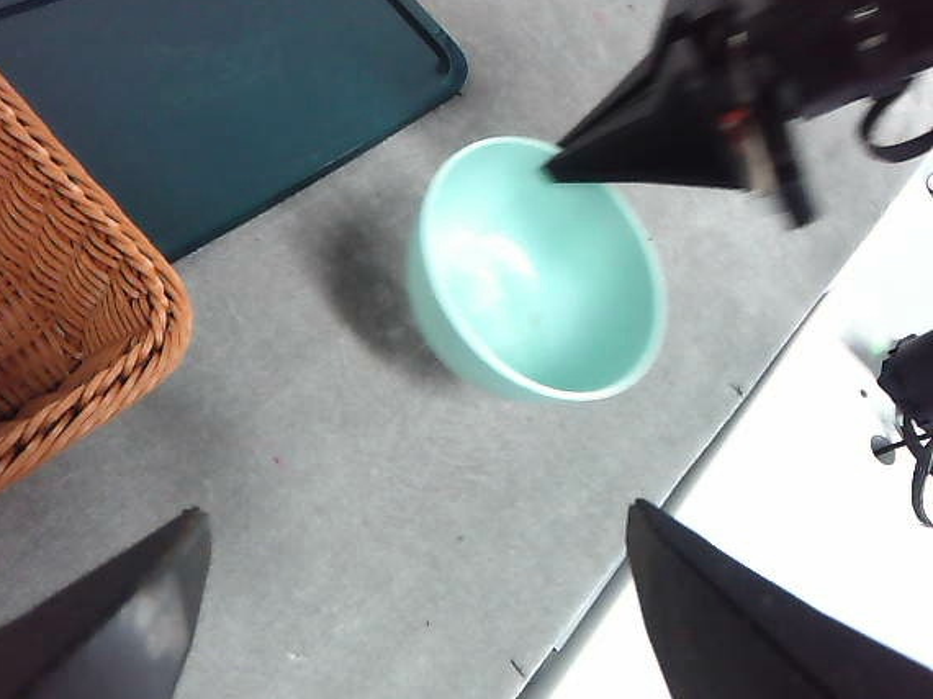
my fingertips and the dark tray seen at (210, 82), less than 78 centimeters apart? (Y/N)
Y
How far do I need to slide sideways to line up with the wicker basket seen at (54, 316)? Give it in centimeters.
Left by 15.3 centimeters
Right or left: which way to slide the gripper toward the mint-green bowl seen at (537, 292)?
Right
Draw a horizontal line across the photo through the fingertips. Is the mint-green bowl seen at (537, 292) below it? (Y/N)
N
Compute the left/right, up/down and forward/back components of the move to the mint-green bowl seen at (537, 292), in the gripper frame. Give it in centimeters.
Right by 5.9 centimeters / down by 3.8 centimeters / forward by 26.6 centimeters
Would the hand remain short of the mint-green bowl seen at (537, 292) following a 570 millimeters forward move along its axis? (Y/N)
N
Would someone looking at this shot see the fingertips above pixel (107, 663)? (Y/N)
Y
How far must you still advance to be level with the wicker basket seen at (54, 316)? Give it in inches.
About 7.5 inches
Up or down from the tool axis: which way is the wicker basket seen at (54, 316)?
Down
